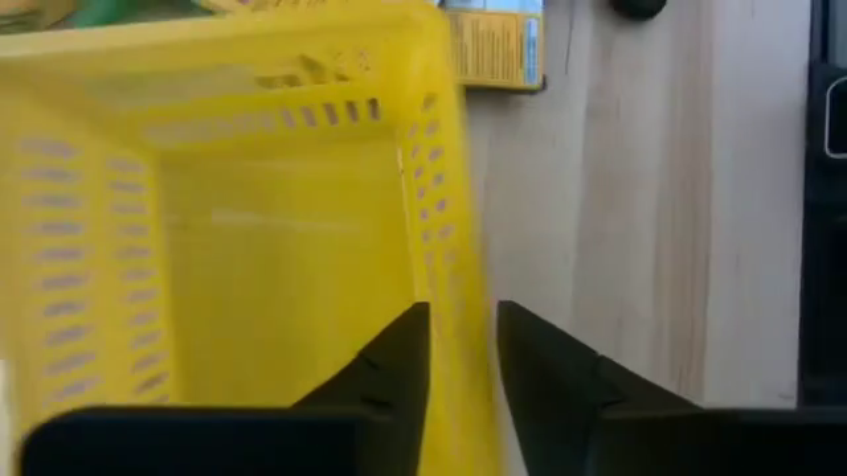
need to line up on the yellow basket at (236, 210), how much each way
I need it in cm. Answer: left by 8.0; up by 1.3
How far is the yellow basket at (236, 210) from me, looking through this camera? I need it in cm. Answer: 15.6
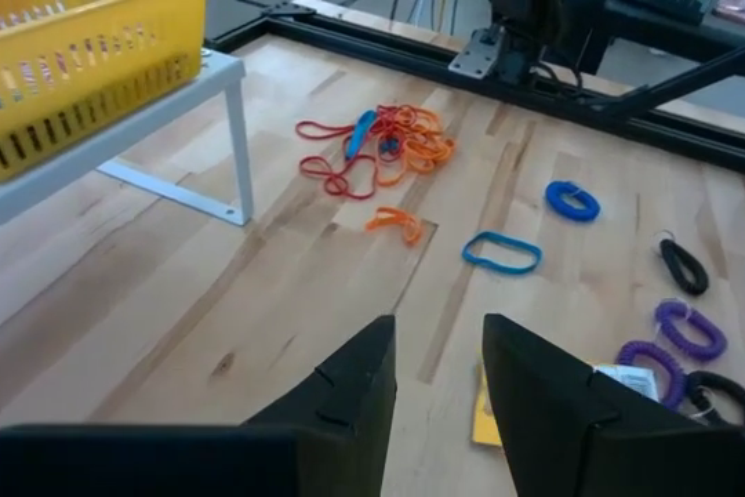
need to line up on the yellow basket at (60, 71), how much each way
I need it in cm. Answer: left by 15.2; up by 6.4
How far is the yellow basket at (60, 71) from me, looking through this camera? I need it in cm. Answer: 18.2
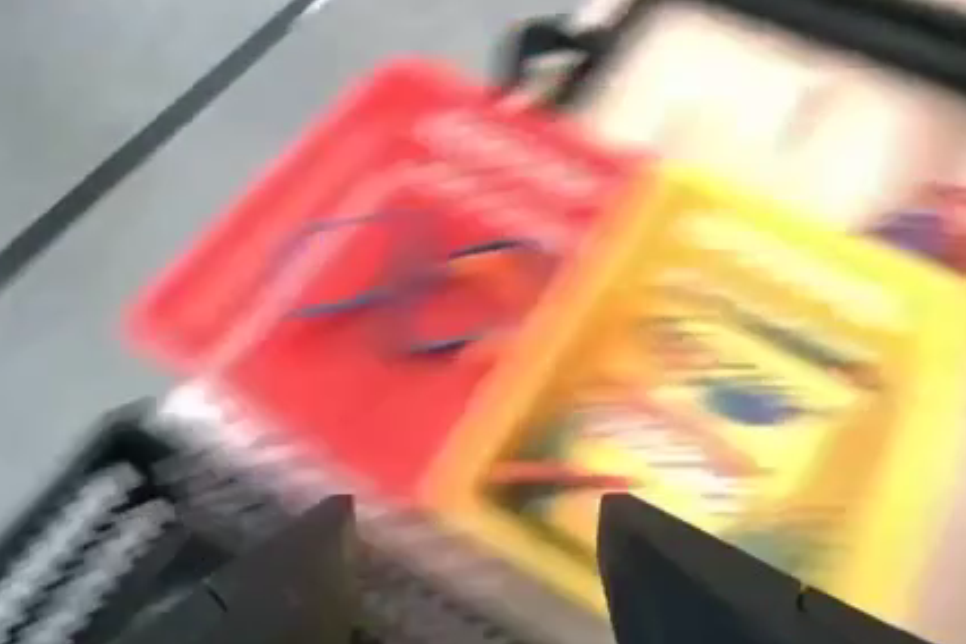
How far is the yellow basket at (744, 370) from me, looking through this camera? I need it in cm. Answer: 23.7
